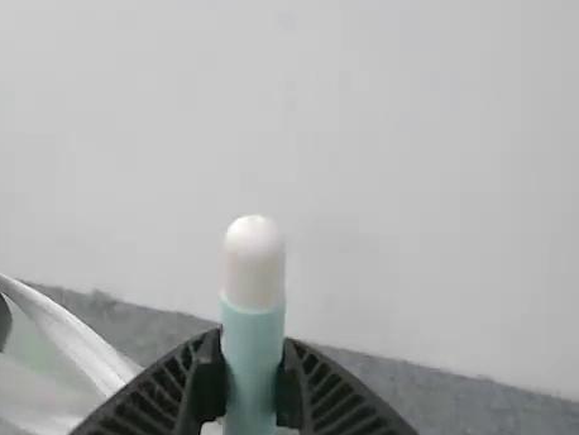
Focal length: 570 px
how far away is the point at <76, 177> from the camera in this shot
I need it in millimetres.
Roughly 628 millimetres.
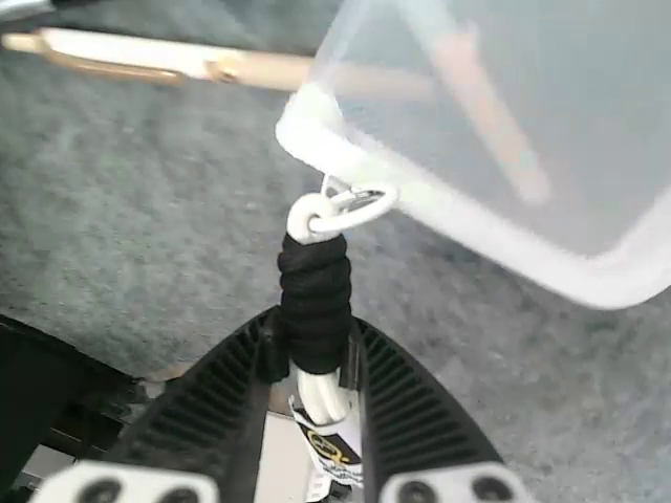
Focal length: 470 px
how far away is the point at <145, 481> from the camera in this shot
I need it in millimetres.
Roughly 73 millimetres.
